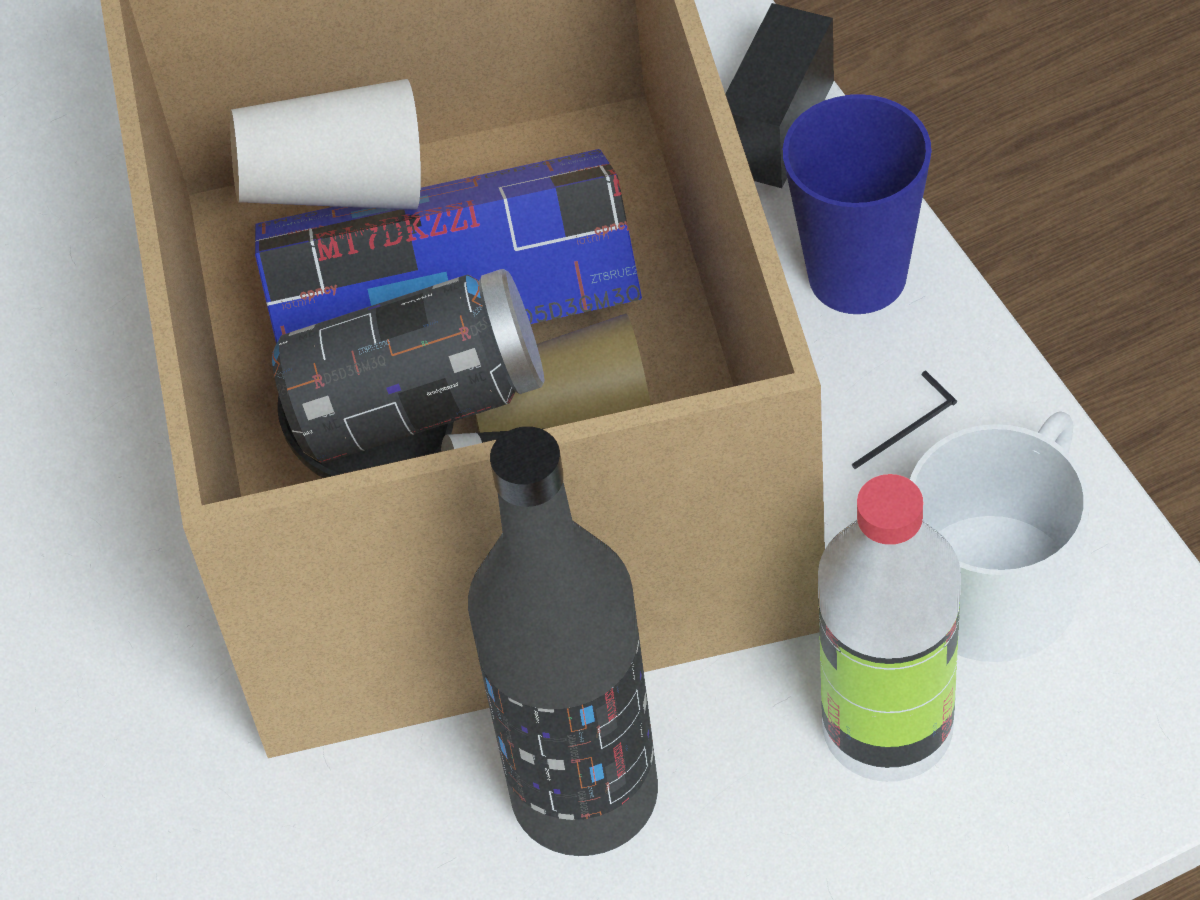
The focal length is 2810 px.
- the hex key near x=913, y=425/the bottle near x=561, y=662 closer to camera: the bottle
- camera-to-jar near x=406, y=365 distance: 4.6 ft
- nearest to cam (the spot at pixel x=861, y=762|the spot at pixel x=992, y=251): the spot at pixel x=861, y=762
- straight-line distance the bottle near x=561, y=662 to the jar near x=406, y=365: 0.7 ft
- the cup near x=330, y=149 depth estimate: 4.9 ft
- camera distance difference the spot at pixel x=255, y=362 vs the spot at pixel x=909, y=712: 0.8 ft
